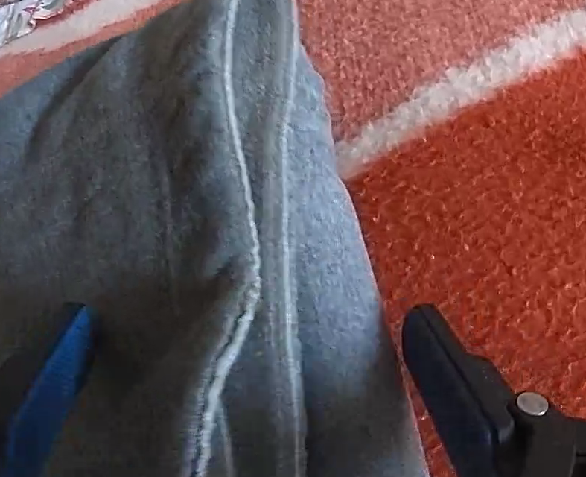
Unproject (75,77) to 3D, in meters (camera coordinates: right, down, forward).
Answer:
(-0.089, -0.065, 0.164)

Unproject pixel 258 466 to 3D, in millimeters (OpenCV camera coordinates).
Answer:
(-7, 56, 102)

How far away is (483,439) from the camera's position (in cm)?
7.5

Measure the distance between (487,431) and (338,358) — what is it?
0.045 meters

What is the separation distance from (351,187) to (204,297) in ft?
0.262

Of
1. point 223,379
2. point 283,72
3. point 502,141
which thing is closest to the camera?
point 223,379

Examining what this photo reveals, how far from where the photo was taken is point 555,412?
0.075 m

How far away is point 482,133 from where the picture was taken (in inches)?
6.21

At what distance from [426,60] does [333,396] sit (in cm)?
13.8

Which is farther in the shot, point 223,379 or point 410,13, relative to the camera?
point 410,13

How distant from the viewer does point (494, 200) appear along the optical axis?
14.4 centimetres

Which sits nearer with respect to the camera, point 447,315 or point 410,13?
point 447,315

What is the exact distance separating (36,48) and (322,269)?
0.310m

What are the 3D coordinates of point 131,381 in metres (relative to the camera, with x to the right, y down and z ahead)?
(-0.043, 0.040, 0.116)

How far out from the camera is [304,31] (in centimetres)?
20.6

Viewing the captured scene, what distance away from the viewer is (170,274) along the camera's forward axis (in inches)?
4.77

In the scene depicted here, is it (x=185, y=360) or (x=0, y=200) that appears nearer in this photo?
(x=185, y=360)

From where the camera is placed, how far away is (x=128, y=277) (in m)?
0.128

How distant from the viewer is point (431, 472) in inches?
4.69

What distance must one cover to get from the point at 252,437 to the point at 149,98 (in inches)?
4.16

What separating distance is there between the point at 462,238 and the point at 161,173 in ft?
0.318

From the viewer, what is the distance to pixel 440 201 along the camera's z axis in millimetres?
151

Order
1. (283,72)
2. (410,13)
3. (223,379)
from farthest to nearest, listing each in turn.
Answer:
1. (410,13)
2. (283,72)
3. (223,379)
